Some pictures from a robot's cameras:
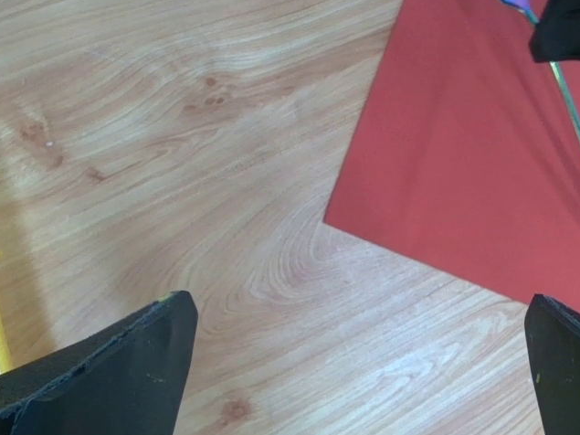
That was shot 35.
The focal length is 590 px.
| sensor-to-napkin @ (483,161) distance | 14.2 inches |
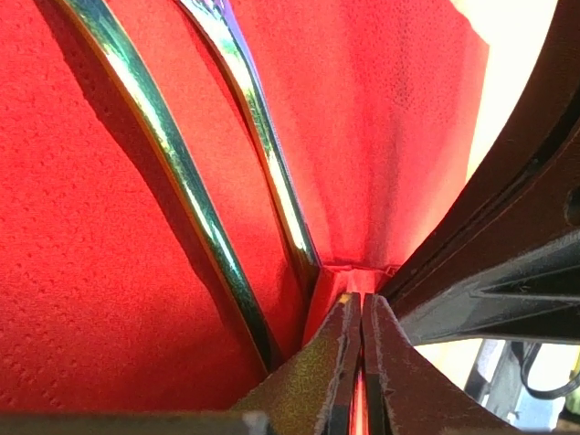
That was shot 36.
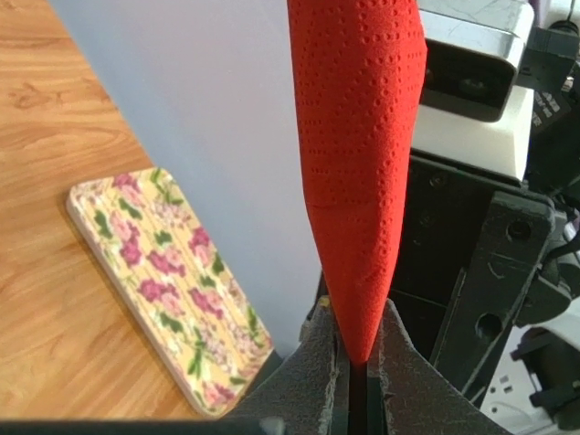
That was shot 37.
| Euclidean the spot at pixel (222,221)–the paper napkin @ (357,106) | 33.2 inches |
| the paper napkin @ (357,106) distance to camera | 3.6 inches |
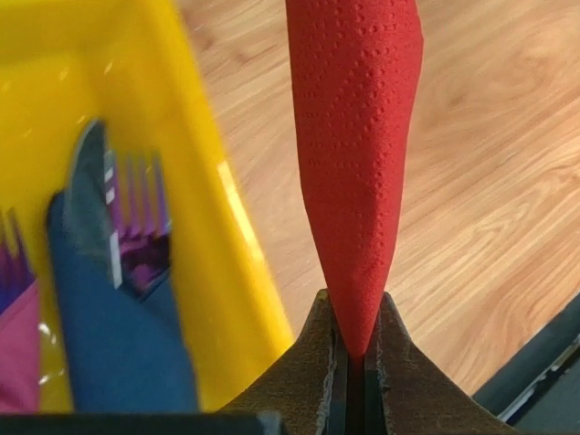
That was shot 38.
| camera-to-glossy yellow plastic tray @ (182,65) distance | 10.5 inches |
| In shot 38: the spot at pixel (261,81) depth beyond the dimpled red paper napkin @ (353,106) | 10.0 inches |
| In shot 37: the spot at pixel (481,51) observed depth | 6.9 inches |
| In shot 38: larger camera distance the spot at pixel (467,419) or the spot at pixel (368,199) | The spot at pixel (368,199) |
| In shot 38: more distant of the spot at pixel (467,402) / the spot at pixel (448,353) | The spot at pixel (448,353) |
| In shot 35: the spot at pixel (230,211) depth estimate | 12.9 inches |
